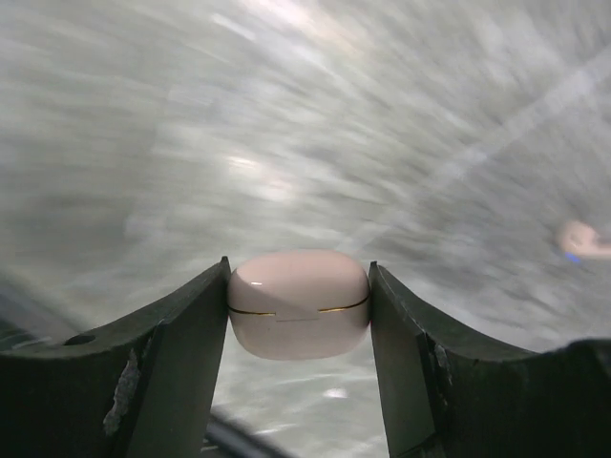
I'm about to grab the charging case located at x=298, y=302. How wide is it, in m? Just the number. 0.049
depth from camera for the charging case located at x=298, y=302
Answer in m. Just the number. 0.127
